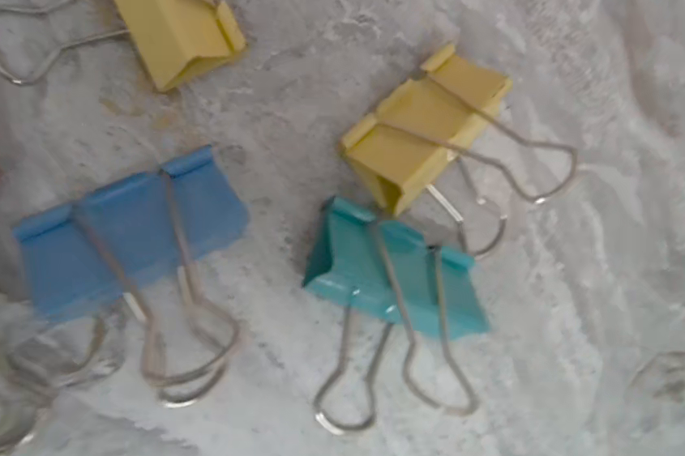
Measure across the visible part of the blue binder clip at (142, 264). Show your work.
Actual size ≈ 5.7 cm
Edges: (110, 184), (198, 399)
Size in pixels = sqrt((198 - 110)^2 + (399 - 184)^2) = 232 px
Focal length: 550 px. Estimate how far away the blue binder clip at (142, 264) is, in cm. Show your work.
Depth = focal length * actual size / size in pixels = 550 * 5.7 / 232 = 13.5 cm
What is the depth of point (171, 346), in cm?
14.2
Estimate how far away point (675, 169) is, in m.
0.209
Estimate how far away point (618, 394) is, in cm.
19.0
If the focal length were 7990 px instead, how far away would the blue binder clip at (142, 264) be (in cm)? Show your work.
Depth = focal length * actual size / size in pixels = 7990 * 5.7 / 232 = 196.3 cm
